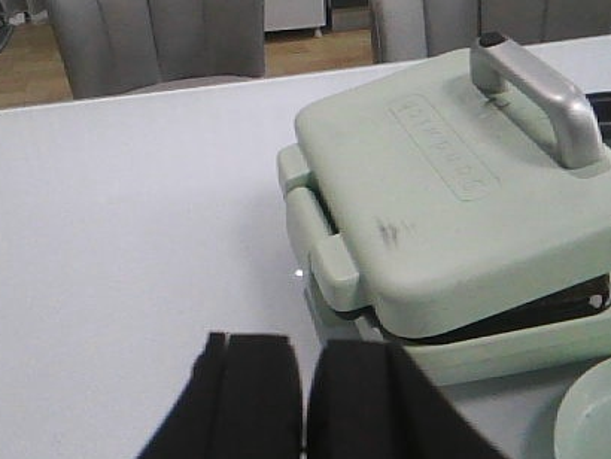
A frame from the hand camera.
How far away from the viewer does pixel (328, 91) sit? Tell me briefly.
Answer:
859 millimetres.
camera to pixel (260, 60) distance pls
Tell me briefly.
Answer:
1710 millimetres or so.
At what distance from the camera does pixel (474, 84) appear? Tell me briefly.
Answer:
About 517 millimetres.
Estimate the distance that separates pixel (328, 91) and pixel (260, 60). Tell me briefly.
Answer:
Around 892 millimetres, point to point.
